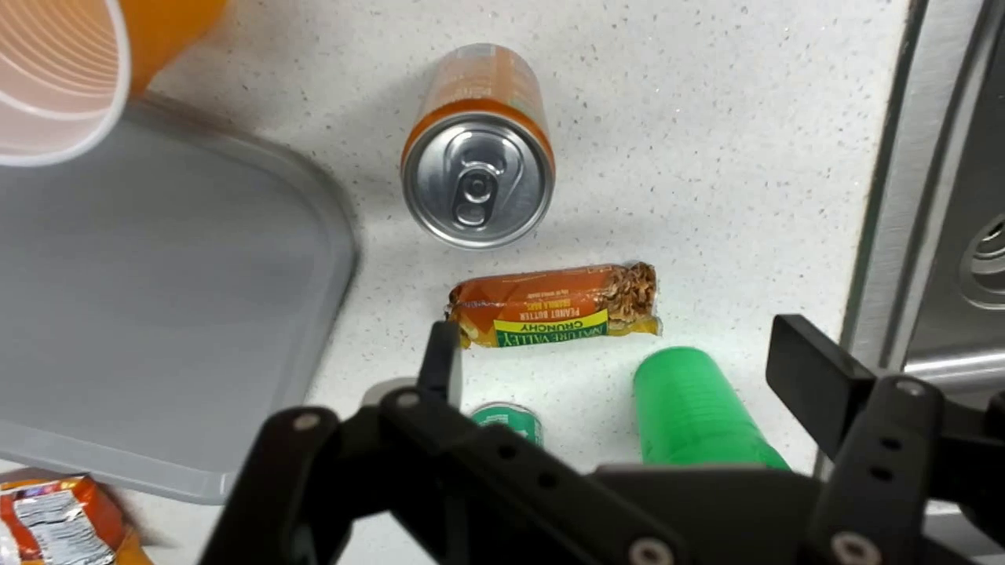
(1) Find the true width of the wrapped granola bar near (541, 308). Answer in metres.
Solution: 0.043
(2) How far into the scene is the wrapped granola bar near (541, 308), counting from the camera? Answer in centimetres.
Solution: 32.9
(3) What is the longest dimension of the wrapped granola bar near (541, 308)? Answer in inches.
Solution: 4.8
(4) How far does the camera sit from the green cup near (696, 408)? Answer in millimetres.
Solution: 327
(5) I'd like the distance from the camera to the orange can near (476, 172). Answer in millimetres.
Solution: 201
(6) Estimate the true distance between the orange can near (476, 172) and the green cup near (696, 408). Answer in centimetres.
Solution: 20.6
